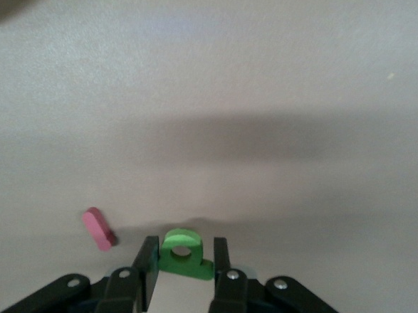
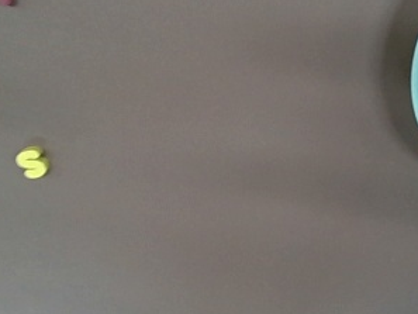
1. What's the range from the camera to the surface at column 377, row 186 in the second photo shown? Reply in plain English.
That's 43.4 cm.
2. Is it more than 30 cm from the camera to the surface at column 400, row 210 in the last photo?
yes
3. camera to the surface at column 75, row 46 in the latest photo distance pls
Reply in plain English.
Close to 41.0 cm.
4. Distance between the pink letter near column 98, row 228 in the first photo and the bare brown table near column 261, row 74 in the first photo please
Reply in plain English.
Looks like 13.8 cm.
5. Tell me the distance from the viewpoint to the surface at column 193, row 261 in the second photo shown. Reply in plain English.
The surface at column 193, row 261 in the second photo shown sits about 48.4 cm away.
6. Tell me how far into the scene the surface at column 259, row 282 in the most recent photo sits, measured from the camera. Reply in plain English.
Around 48.7 cm.
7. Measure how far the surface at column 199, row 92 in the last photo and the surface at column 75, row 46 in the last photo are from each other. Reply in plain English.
Around 9.6 cm.
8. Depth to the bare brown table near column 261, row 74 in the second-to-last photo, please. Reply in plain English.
16.2 cm, roughly.
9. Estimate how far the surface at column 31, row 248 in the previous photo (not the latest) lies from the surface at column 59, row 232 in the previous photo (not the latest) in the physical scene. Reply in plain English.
My estimate is 2.3 cm.
